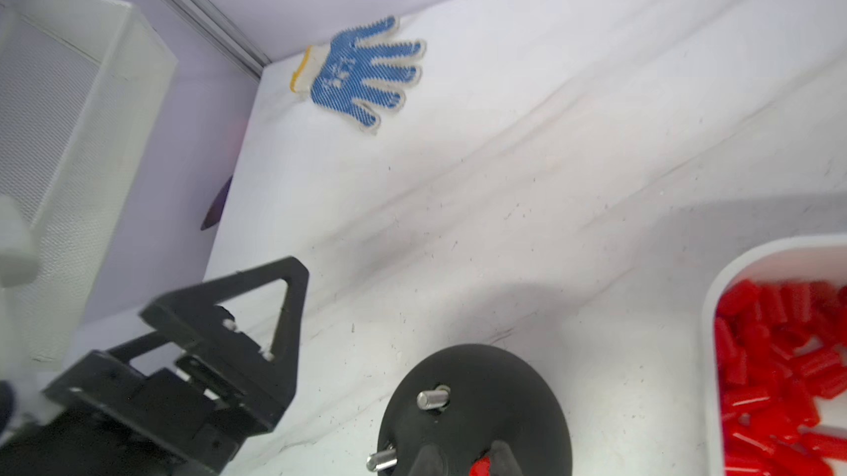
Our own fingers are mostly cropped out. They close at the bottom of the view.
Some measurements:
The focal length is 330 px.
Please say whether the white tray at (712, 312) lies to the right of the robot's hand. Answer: yes
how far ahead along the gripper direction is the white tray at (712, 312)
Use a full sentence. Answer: The along-axis distance from the fingertips to the white tray at (712, 312) works out to 9 cm.
